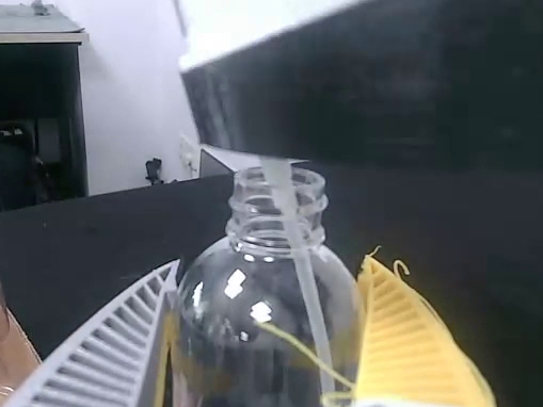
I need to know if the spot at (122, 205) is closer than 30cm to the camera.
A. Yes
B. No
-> B.
